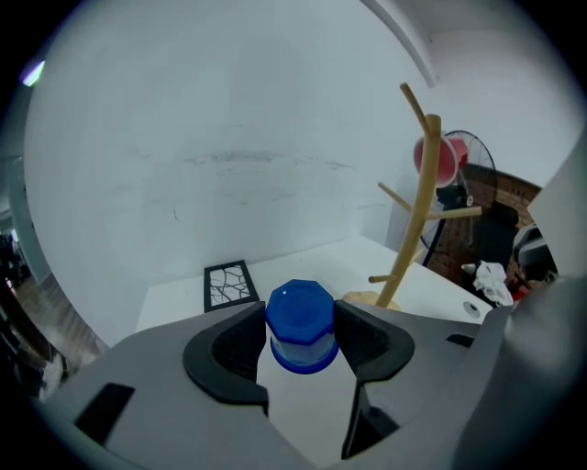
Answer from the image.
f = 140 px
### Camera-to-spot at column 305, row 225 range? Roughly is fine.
The camera is 45 centimetres from the spot at column 305, row 225.

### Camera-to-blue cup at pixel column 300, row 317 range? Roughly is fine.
The camera is 8 centimetres from the blue cup at pixel column 300, row 317.

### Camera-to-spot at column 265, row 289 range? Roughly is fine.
The camera is 31 centimetres from the spot at column 265, row 289.

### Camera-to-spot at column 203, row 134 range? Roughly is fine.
The camera is 22 centimetres from the spot at column 203, row 134.

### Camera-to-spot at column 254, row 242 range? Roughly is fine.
The camera is 38 centimetres from the spot at column 254, row 242.

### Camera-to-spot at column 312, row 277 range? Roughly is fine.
The camera is 35 centimetres from the spot at column 312, row 277.

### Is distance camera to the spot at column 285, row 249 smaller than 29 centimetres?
Nope

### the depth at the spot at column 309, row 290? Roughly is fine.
10 centimetres from the camera.

